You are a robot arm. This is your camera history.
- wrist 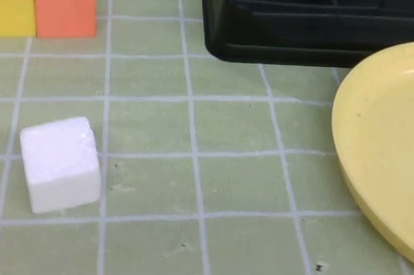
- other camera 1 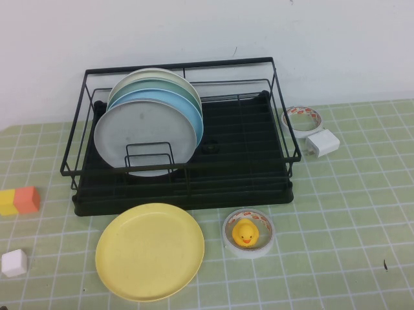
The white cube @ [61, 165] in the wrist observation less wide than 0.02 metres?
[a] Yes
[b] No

b

